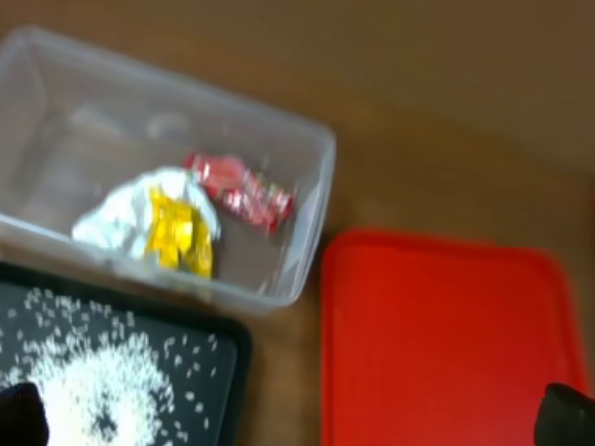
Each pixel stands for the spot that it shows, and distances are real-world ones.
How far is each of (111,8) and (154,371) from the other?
17.00 inches

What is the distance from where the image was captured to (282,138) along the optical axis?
514mm

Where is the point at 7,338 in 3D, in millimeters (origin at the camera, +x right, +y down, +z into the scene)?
(-253, 101, 438)

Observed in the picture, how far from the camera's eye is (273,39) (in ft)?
1.962

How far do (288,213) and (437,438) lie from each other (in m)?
0.269

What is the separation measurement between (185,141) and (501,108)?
379mm

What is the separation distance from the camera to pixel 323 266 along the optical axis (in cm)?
53.1

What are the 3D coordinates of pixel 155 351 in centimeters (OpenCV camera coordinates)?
(-13.0, 11.8, 46.3)

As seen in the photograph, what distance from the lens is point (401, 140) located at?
0.641 metres

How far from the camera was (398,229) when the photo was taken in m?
0.583

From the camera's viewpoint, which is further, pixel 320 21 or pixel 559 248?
pixel 559 248

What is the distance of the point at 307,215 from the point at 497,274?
9.82 inches

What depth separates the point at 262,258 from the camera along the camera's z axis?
1.734 ft

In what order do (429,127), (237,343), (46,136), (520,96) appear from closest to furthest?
(237,343) < (46,136) < (520,96) < (429,127)

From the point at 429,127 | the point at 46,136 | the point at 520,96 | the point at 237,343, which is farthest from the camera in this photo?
the point at 429,127

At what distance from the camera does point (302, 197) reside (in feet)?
1.799

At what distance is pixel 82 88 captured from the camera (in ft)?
1.661

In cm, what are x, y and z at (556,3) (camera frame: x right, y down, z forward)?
(24.6, -20.8, 48.2)

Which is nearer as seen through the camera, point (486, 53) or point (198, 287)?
point (198, 287)

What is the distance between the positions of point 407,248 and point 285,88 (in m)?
0.245

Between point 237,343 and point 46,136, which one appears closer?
point 237,343

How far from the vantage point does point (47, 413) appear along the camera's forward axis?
0.421 metres

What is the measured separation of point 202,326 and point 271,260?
10.0 centimetres
